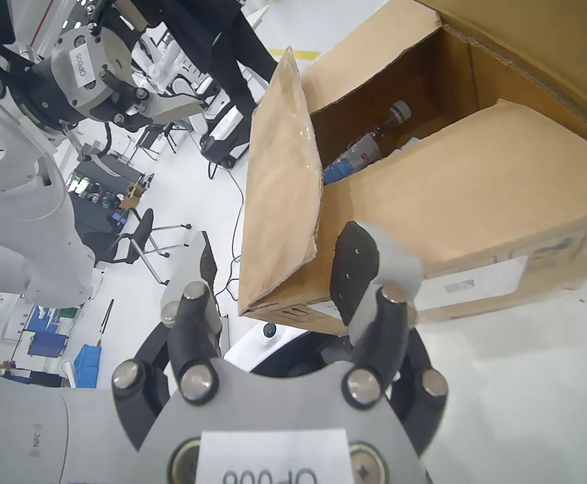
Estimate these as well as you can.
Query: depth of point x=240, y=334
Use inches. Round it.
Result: 50
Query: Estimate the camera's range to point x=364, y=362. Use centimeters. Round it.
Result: 6
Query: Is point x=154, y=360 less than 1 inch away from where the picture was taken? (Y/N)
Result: N
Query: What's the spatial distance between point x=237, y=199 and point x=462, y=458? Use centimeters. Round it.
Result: 195
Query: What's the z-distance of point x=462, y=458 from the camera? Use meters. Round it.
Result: 0.16
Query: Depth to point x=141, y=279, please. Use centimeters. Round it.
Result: 277
